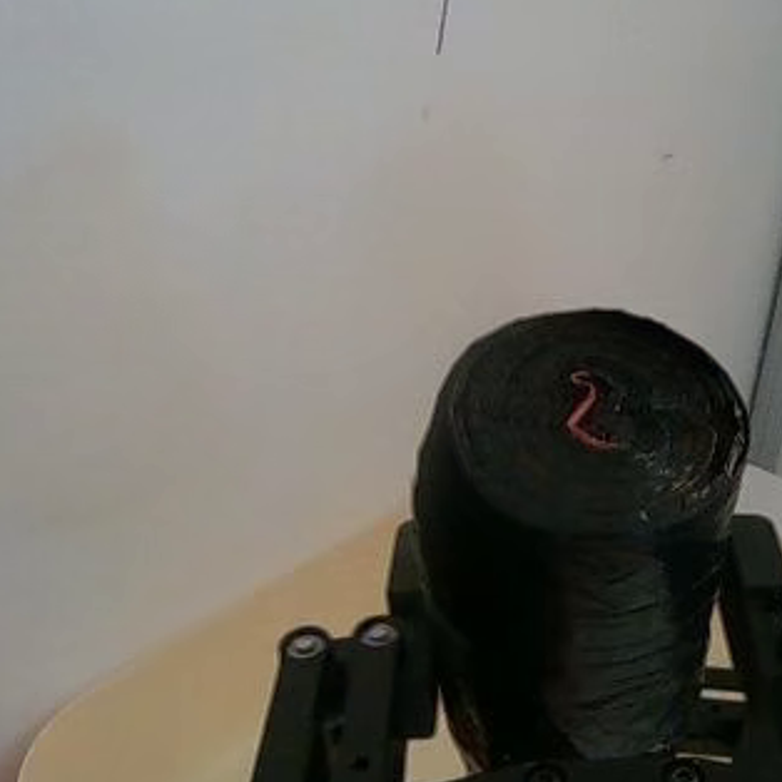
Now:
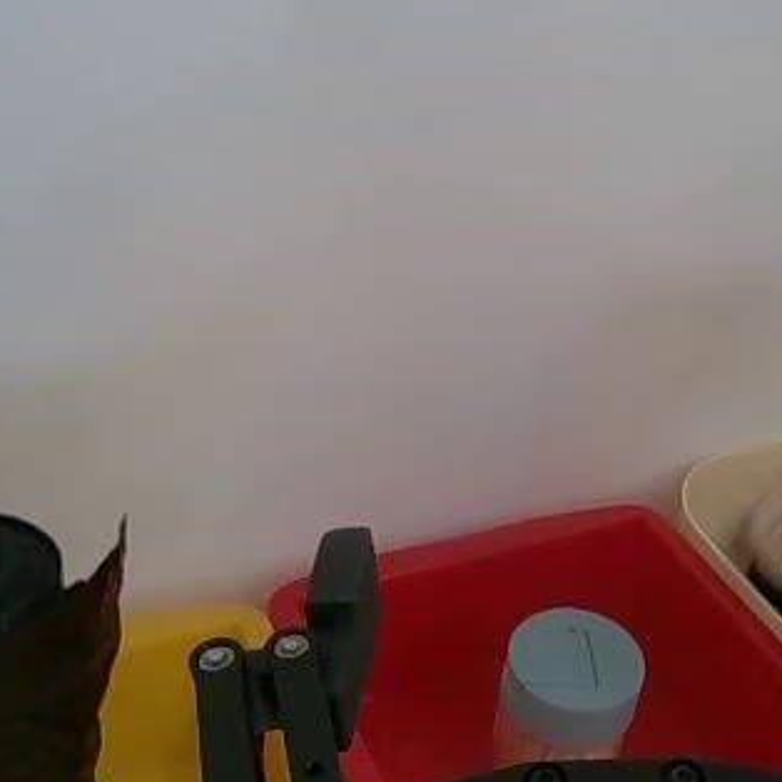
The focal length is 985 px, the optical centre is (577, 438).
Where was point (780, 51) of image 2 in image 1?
out of view
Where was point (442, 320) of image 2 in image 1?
out of view
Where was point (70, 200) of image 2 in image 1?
out of view
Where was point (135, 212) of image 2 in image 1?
out of view
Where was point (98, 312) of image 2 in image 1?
out of view
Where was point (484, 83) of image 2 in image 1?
out of view
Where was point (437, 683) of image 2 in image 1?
out of view
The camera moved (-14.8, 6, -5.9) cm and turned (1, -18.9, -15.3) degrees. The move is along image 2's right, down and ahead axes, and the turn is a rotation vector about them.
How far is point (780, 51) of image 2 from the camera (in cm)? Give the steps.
Match in image 1: out of view, so can't triangulate
Depth by eye ≈ 36.7 cm
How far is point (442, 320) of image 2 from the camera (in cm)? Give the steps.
Match in image 1: out of view, so can't triangulate
Depth by eye ≈ 35.8 cm
